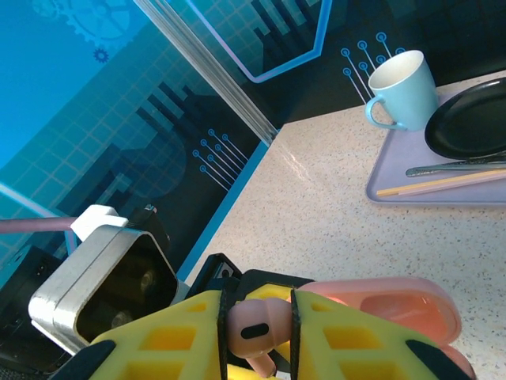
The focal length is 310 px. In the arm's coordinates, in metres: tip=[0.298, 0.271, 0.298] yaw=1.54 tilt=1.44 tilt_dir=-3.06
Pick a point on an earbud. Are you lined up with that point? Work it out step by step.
Earbud: at (254, 327)
Spot straight below the gripper: (258, 308)
Gap right in the picture: about 0.004 m
Gap up in the picture: about -0.011 m
Picture right, in the arm's axes = (cos(yaw), sin(yaw)) = (cos(1.54), sin(1.54)) = (0.031, 1.000)
Picture up, in the arm's axes = (-sin(yaw), cos(yaw)) = (-1.000, 0.031)
Move = gap right * picture right + gap up * picture up = 0.004 * (0.031, 1.000) + (-0.011) * (-1.000, 0.031) = (0.011, 0.004) m
Target = tip + move = (0.298, 0.271) + (0.011, 0.004) = (0.309, 0.275) m
Distance to move = sqrt(0.011^2 + 0.004^2) = 0.012 m
Lined up (within 0.02 m)? 0.012 < 0.02, so yes
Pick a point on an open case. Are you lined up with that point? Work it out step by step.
Open case: at (395, 305)
Spot straight below the gripper: (258, 308)
Gap right in the picture: about 0.031 m
Gap up in the picture: about 0.005 m
Picture right, in the arm's axes = (cos(yaw), sin(yaw)) = (cos(1.54), sin(1.54)) = (0.031, 1.000)
Picture up, in the arm's axes = (-sin(yaw), cos(yaw)) = (-1.000, 0.031)
Move = gap right * picture right + gap up * picture up = 0.031 * (0.031, 1.000) + 0.005 * (-1.000, 0.031) = (-0.004, 0.031) m
Target = tip + move = (0.298, 0.271) + (-0.004, 0.031) = (0.294, 0.302) m
Distance to move = sqrt((-0.004)^2 + 0.031^2) = 0.031 m
Lined up (within 0.02 m)? 0.031 >= 0.02, so no
